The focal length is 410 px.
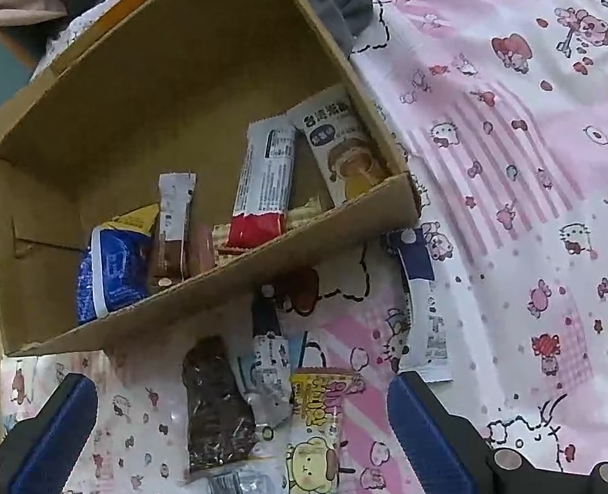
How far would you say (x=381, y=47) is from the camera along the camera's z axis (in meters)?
0.291

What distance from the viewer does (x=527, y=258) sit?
0.192 metres

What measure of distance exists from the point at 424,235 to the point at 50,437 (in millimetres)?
212

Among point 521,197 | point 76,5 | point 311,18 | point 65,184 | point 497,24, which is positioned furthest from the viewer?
point 76,5

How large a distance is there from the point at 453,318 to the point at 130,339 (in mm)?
238

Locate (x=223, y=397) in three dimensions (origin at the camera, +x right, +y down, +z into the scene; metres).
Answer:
(-0.048, 0.094, 0.236)

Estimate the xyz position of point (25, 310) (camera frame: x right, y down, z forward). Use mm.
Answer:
(-208, 46, 251)

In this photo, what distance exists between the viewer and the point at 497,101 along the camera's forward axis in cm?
22.4

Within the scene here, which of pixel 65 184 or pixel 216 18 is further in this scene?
pixel 65 184

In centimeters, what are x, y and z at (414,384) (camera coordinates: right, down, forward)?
(3.1, 3.7, 10.5)

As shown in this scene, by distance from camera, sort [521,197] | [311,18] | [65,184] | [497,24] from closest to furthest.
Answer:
[311,18], [521,197], [497,24], [65,184]

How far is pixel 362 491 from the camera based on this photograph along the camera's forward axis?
0.613 feet

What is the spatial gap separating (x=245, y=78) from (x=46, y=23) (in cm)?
86.9

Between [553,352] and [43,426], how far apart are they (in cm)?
21.2

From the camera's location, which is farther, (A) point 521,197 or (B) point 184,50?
(B) point 184,50

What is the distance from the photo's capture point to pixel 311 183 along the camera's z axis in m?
0.262

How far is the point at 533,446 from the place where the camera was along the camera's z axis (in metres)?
0.159

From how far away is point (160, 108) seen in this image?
1.023ft

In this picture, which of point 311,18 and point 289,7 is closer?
point 311,18

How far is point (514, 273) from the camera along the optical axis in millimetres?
194

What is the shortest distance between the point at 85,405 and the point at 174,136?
27.0 cm

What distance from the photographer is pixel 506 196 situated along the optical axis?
20.8 cm

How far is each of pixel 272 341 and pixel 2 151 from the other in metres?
0.272
